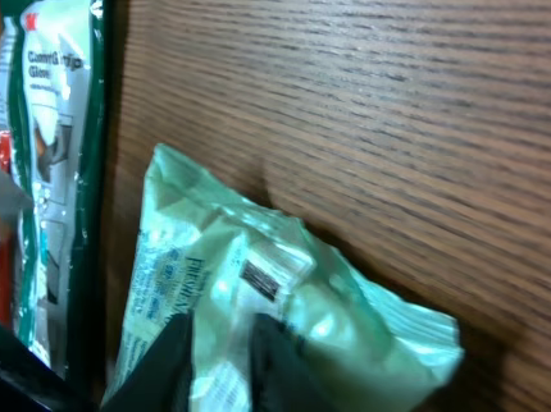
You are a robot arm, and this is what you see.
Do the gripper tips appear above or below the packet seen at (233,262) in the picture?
below
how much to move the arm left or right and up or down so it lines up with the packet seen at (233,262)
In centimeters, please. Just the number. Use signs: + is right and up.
+0.3, +1.3
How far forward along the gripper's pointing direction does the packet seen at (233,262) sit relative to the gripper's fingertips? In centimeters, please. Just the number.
0.8
